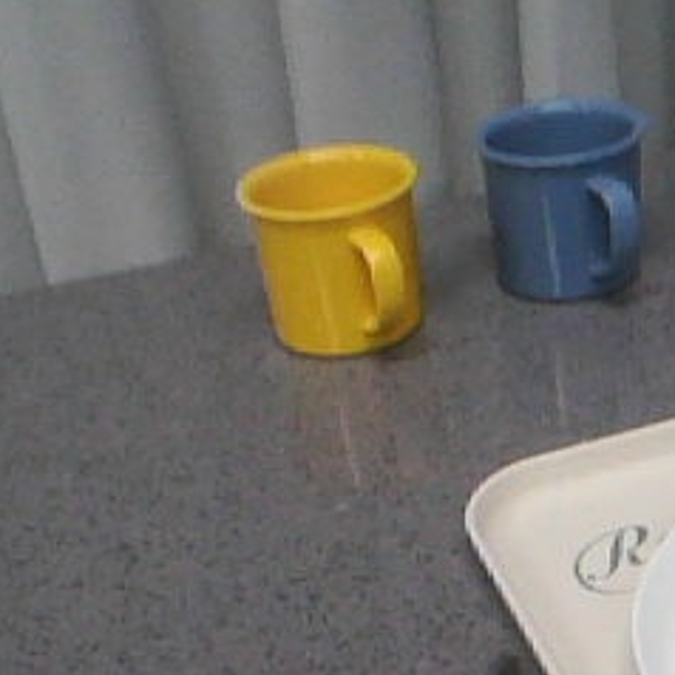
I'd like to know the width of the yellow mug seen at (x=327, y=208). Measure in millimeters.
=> 67 mm
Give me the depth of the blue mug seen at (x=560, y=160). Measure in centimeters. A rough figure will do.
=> 59 cm
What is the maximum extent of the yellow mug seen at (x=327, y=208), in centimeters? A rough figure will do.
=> 10 cm
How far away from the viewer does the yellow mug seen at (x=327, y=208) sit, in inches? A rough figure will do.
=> 24 in
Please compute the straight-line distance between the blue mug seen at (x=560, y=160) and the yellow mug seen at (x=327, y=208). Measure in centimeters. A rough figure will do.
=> 11 cm
